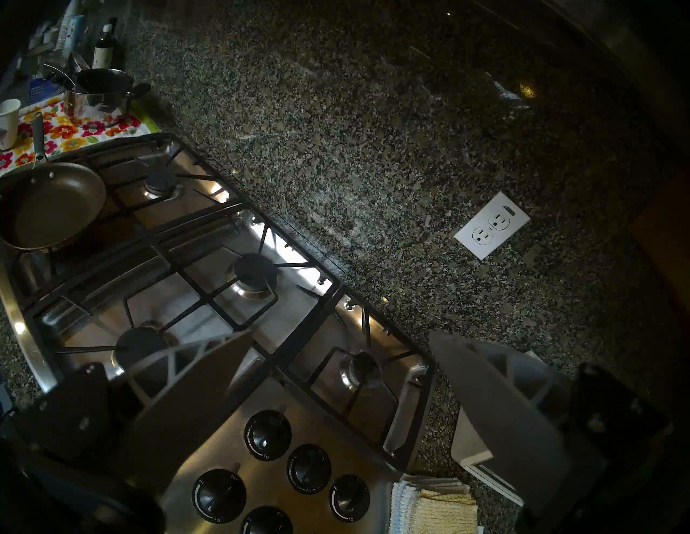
**Question:** Is the breadth of the black knobs smaller than 1 inch? True or false?
**Answer:** false

**Question:** How far is the black knobs from me, looking through this camera (inches)? Roughly is fine.
**Answer:** 13 inches

